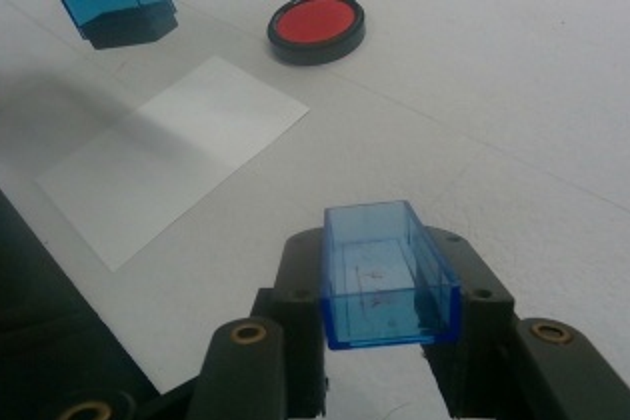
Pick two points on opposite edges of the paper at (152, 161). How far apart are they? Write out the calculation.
Real size ≈ 14.6 cm
Opposite edges: (74, 226), (253, 79)
Size in pixels = √((253 − 74)² + (226 − 79)²) = 232 px
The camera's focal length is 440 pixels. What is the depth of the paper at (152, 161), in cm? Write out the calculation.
Distance from the camera = focal length × real size / size in pixels = 440 × 14.6 / 232 = 27.7 cm
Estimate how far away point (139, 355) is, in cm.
19.7
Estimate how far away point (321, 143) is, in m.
0.253
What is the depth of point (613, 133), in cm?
22.5
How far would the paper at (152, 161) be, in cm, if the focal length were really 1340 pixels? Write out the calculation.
Distance from the camera = focal length × real size / size in pixels = 1340 × 14.6 / 232 = 84.3 cm
